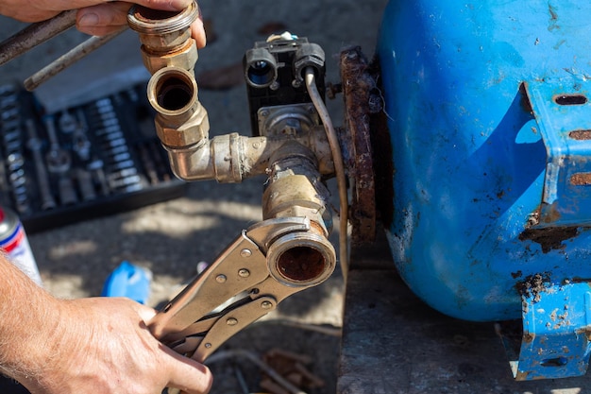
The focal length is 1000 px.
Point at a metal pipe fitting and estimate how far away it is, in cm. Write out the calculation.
Location: (238, 158)
Edge pixels: (170, 162), (329, 150)
Apparent size = √((329 - 170)² + (162 - 150)²) = 159 px
True size ≈ 11.3 cm
Distance from the camera = focal length · true size / apparent size = 1000 · 11.3 / 159 = 71.1 cm
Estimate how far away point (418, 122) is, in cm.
66.5
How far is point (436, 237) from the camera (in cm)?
67.0
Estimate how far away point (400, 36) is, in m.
0.691
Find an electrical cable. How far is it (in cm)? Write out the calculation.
Location: (337, 167)
Edge pixels: (311, 67), (345, 281)
Apparent size = √((345 - 311)² + (281 - 67)²) = 217 px
True size ≈ 15.4 cm
Distance from the camera = focal length · true size / apparent size = 1000 · 15.4 / 217 = 71.0 cm
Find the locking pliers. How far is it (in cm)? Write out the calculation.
Location: (245, 285)
Edge pixels: (162, 342), (321, 234)
Apparent size = √((321 - 162)² + (342 - 234)²) = 192 px
True size ≈ 13.4 cm
Distance from the camera = focal length · true size / apparent size = 1000 · 13.4 / 192 = 69.8 cm
